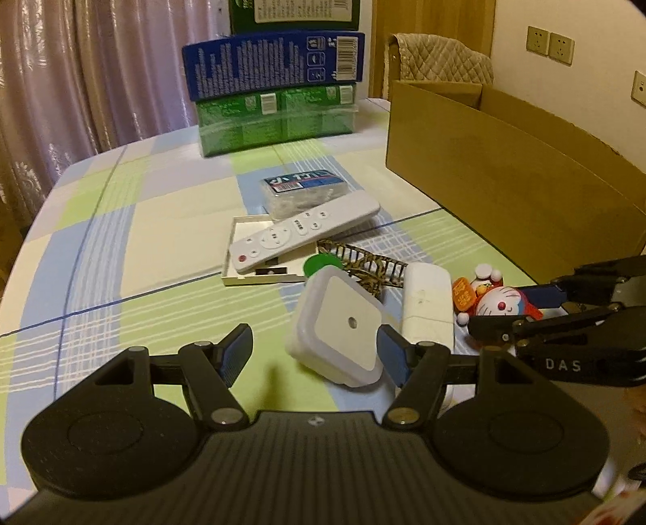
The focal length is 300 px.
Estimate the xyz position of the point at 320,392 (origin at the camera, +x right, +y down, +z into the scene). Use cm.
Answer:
(0.3, 8.9, 18.3)

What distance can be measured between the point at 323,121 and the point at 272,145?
9.3cm

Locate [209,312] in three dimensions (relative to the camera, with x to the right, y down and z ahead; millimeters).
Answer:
(-86, 45, 231)

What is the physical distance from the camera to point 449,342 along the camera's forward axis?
0.182 meters

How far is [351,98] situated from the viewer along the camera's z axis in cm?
45.5

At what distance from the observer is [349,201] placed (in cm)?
28.7

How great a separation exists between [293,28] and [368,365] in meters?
0.440

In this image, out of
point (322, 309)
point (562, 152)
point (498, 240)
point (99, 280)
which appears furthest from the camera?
point (562, 152)

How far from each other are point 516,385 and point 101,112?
1476mm

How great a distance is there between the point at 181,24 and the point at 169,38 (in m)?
0.083

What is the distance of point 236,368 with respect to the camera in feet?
0.376

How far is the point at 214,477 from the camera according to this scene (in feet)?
0.136

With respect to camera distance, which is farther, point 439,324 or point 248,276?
point 248,276

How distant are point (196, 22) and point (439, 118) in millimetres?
1256

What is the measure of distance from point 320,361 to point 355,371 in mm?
21

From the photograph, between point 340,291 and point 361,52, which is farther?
point 361,52

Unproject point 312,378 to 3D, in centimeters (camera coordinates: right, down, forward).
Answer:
(-0.2, 8.2, 19.1)

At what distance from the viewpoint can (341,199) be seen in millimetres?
290

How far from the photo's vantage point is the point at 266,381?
189 millimetres

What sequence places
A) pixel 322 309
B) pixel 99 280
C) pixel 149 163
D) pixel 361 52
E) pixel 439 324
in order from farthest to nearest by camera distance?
pixel 149 163
pixel 361 52
pixel 99 280
pixel 439 324
pixel 322 309

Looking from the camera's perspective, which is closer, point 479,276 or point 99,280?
point 479,276

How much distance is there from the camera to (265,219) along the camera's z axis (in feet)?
1.024

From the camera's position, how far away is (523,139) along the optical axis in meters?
0.204
